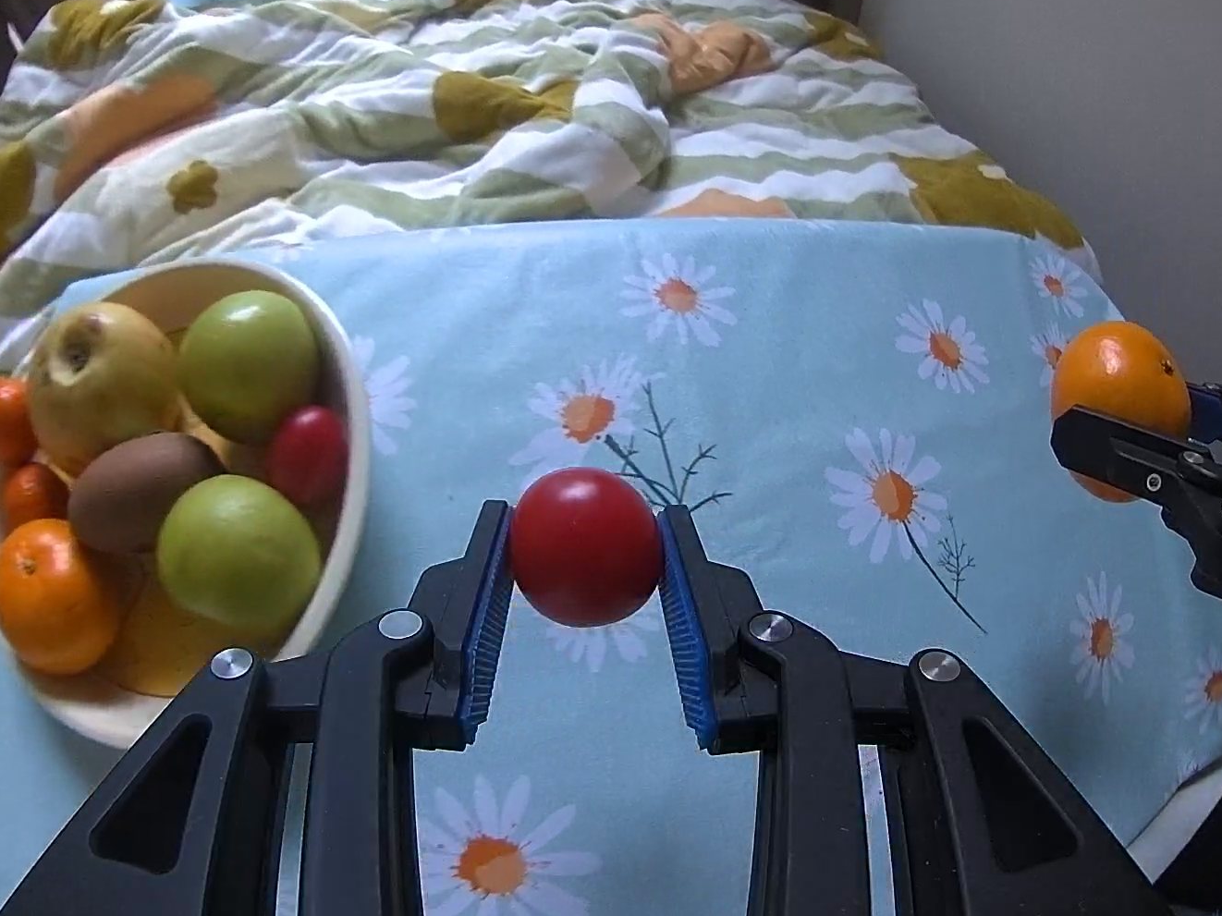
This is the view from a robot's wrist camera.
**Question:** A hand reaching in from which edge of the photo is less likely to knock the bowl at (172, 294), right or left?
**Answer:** Right.

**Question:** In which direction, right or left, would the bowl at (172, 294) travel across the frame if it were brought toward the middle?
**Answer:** Right.

